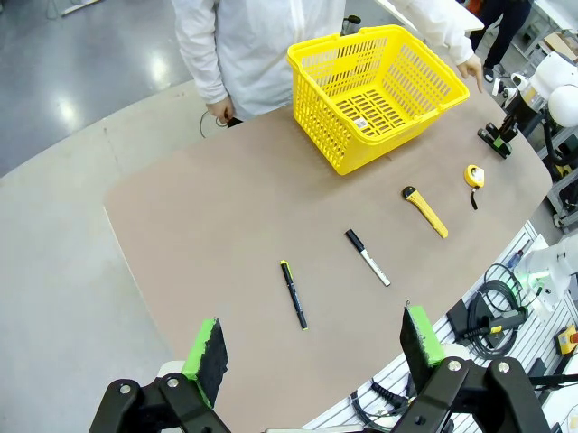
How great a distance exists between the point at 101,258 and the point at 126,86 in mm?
1138

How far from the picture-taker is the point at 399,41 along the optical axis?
2.250ft

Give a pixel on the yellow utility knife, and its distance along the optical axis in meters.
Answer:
[425, 212], 0.684 meters

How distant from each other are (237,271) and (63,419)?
4.404 ft

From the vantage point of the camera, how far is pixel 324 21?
0.75m

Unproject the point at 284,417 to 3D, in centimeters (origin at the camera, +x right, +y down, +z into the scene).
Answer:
(-0.5, 34.7, 50.1)

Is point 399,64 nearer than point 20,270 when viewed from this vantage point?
Yes

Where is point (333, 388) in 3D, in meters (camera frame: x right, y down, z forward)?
(0.084, 0.305, 0.532)

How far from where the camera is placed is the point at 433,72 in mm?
670

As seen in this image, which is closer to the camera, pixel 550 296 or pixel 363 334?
pixel 363 334

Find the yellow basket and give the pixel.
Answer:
(312, 67)

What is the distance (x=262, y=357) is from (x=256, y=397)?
73 mm

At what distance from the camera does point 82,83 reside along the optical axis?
177.6 centimetres

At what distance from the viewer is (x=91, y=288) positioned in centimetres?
131.2

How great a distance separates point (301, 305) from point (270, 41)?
2.033 feet

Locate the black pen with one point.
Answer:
(293, 294)

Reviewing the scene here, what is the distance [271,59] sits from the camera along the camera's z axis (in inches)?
30.86

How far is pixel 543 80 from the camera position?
581 mm

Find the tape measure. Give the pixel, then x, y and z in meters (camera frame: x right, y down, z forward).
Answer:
(474, 175), at (0.480, -0.113, 0.737)

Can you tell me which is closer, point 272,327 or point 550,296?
point 272,327

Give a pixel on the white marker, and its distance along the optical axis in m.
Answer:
(367, 258), 0.627 m

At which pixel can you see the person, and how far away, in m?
(253, 45), 0.737 m

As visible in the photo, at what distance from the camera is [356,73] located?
2.412 ft
